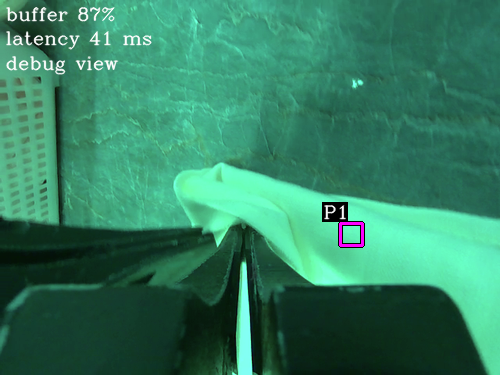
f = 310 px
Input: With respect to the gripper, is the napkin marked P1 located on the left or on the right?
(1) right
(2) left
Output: (1) right
